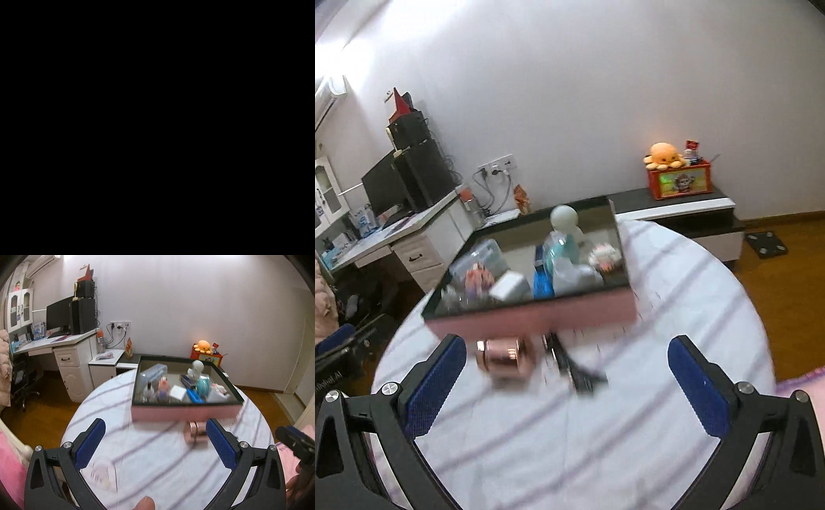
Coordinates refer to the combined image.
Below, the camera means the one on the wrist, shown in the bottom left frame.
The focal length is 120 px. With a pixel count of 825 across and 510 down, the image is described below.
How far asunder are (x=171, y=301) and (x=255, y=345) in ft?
4.411

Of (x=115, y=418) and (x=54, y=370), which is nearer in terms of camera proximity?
(x=115, y=418)

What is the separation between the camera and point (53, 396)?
1.213 metres

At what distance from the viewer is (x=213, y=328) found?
1.211 m

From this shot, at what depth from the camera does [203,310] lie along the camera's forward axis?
1099 mm

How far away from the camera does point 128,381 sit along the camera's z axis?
1.263ft

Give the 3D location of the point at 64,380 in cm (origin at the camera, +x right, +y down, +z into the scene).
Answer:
(-95.4, -4.3, 101.9)

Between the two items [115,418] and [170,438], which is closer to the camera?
[170,438]

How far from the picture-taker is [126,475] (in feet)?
0.513

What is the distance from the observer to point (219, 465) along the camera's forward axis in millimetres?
172

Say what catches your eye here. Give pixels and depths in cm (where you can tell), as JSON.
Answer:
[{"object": "white desk", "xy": [59, 347], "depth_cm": 81.6}, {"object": "blue box", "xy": [188, 381], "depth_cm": 36.4}, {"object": "pink box", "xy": [185, 410], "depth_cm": 24.6}, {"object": "clear case", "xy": [153, 373]}, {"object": "round white striped table", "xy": [157, 451], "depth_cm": 20.3}, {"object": "white adapter", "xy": [178, 392], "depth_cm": 31.5}]

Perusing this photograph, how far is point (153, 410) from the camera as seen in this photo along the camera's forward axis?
0.242m

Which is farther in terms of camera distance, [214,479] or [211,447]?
[211,447]

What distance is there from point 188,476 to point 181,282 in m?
1.489

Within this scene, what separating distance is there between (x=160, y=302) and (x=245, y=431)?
1.324 m

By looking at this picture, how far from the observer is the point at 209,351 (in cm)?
115.8

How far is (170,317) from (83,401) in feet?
4.048

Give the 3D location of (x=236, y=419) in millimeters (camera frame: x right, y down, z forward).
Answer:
(227, 97, 269)
